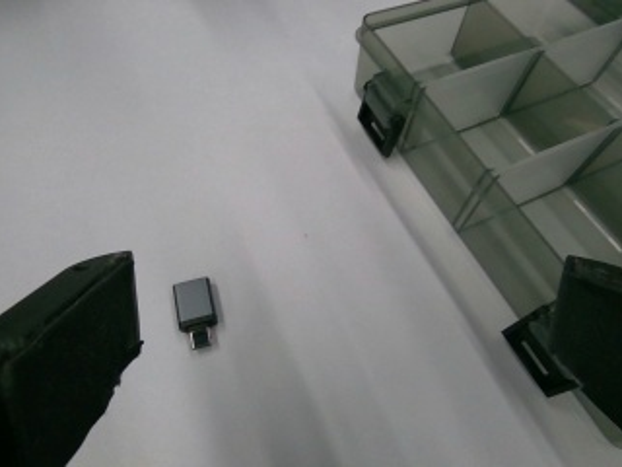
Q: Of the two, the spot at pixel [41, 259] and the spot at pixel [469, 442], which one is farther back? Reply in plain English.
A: I'd go with the spot at pixel [41, 259].
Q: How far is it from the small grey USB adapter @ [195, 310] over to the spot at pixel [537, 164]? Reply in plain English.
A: Roughly 0.140 meters in a straight line.
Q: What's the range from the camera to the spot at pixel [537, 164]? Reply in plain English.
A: 0.160 meters or so.
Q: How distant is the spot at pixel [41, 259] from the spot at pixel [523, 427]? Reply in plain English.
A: That's roughly 0.198 meters.
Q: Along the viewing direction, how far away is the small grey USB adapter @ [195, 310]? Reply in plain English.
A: About 0.159 meters from the camera.
